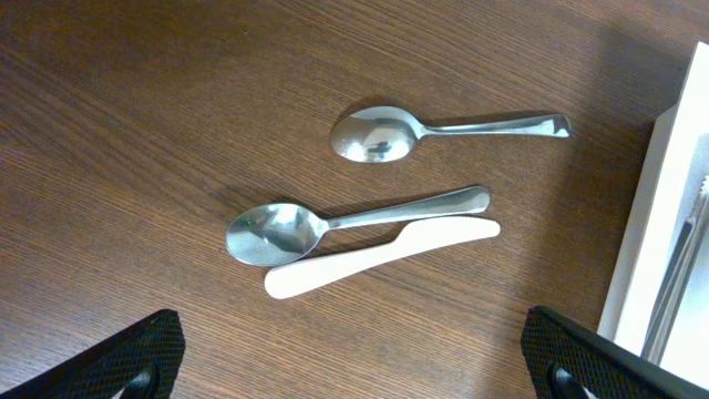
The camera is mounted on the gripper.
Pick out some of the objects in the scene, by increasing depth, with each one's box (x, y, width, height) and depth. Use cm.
1. white tray: [598, 43, 111, 345]; 23.7 cm
2. silver metal spoon: [226, 186, 264, 80]; 24.1 cm
3. white plastic knife: [265, 216, 236, 83]; 25.1 cm
4. silver metal spoon: [330, 106, 241, 57]; 26.5 cm
5. silver metal utensil: [641, 176, 68, 189]; 26.9 cm

